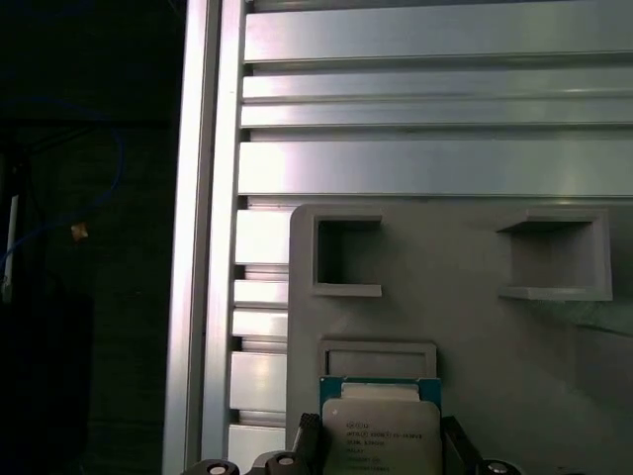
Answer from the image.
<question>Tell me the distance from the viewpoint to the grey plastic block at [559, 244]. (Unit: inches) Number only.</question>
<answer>7.4</answer>
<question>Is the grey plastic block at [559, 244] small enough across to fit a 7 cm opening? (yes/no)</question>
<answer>Yes.</answer>
